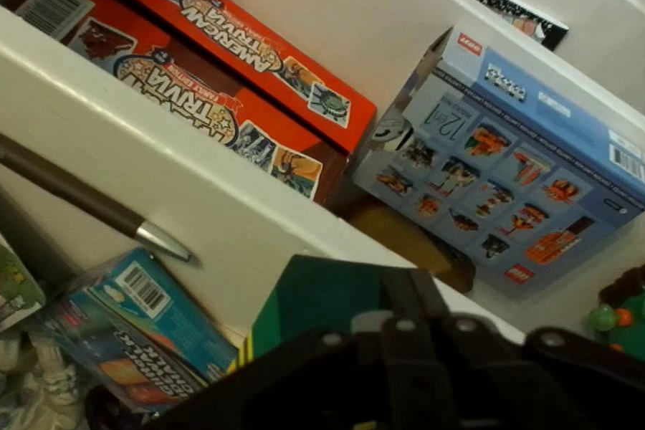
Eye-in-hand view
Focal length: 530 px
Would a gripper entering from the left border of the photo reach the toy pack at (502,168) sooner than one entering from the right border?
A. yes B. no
B.
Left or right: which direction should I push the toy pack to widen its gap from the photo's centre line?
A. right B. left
A.
